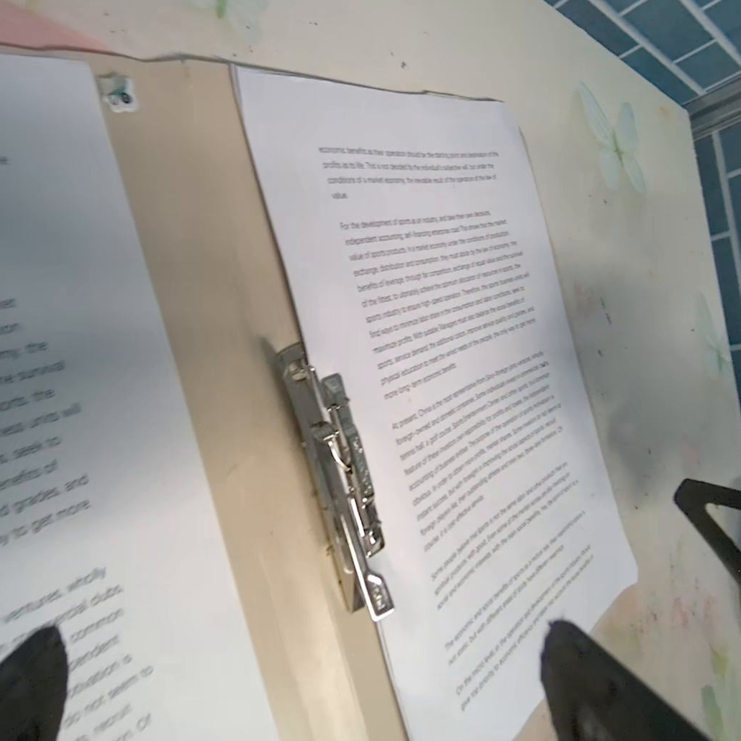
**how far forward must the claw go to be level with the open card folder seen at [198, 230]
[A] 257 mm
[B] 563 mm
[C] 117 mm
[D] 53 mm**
[C]

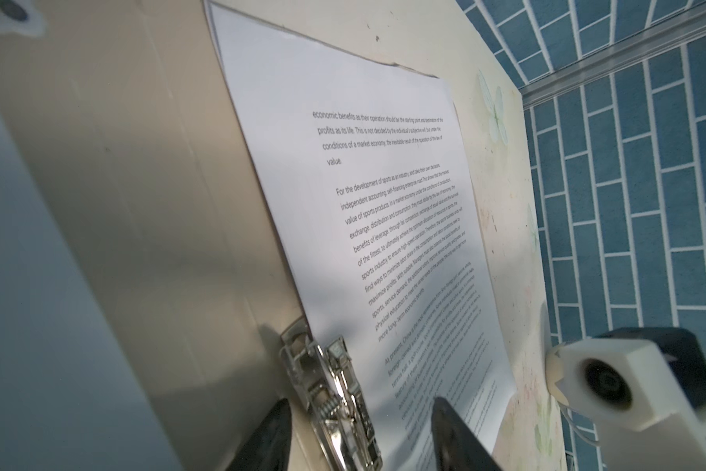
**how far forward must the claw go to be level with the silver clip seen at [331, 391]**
12 mm.

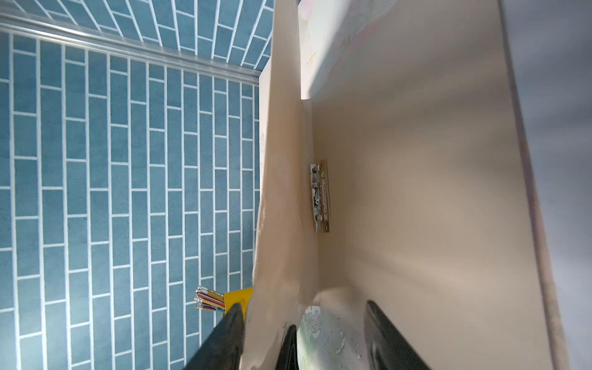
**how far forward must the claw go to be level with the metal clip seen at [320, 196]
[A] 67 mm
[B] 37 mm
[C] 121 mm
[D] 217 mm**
[D]

